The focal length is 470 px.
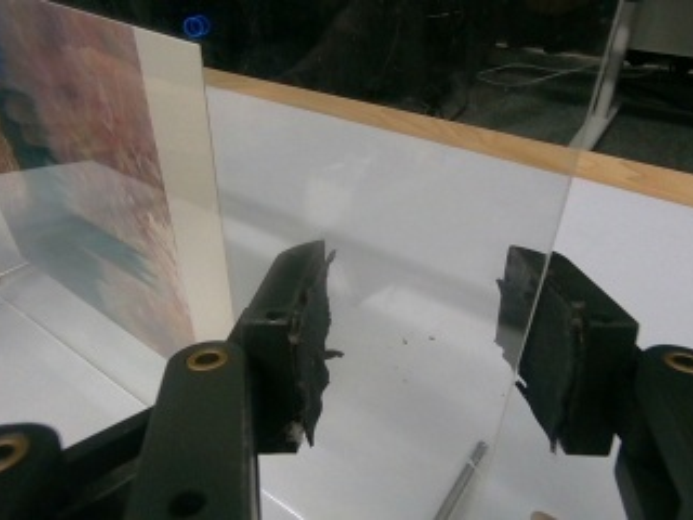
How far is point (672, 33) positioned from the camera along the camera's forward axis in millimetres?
1355

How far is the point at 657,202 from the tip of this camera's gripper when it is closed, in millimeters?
291

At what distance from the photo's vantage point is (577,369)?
7.4 centimetres

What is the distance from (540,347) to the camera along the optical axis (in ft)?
0.28

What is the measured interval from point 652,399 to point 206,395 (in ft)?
0.20

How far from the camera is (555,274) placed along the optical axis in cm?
8.6

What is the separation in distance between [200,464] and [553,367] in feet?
0.20

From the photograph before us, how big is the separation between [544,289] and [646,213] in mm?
285

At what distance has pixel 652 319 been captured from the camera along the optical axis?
9.77 inches

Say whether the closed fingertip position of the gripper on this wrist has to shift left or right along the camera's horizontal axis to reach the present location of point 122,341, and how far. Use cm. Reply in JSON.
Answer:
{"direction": "left", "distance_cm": 14.6}

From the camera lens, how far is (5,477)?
5.3 cm

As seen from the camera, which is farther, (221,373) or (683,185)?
(683,185)

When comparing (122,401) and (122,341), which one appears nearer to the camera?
(122,401)

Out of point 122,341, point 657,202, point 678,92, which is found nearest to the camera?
point 122,341

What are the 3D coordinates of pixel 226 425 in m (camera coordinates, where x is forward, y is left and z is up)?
(0.058, 0.014, -0.020)

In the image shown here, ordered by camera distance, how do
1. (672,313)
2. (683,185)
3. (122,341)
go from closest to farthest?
(672,313) < (122,341) < (683,185)

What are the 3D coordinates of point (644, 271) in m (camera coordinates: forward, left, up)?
(0.273, -0.179, -0.007)

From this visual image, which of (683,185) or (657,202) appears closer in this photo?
(657,202)

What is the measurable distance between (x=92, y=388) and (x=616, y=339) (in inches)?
10.45

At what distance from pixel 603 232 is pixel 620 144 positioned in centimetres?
143.5

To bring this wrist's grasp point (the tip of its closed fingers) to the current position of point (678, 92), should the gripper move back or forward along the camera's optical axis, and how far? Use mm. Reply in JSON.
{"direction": "forward", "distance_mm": 1513}

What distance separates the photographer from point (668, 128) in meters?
1.52

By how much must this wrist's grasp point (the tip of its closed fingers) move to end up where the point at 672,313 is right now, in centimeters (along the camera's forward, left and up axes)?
(13.8, -16.5, -2.3)

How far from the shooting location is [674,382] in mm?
62

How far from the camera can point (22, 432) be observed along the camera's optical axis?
0.06 meters

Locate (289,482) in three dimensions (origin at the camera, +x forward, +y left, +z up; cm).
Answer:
(20.7, 2.5, -9.7)

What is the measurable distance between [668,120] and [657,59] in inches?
11.30
